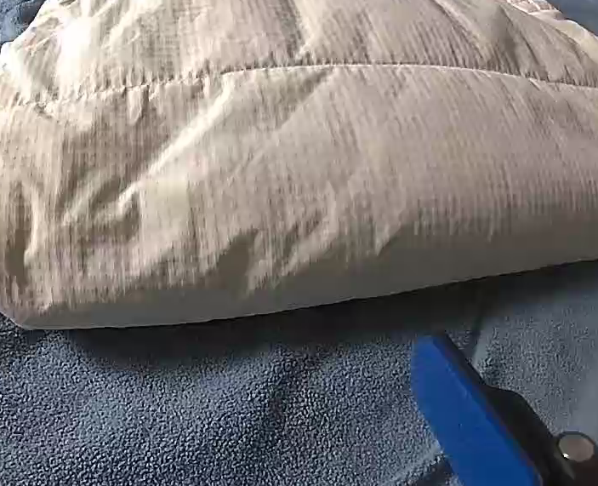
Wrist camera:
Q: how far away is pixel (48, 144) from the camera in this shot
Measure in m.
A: approximately 0.230 m
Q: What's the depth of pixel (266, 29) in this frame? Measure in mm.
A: approximately 281 mm
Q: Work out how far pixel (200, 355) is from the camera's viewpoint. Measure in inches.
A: approximately 9.7 in
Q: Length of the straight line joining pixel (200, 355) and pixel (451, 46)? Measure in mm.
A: approximately 232 mm
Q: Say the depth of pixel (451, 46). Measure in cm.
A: approximately 30.2 cm
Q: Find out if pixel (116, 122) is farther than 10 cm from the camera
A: yes
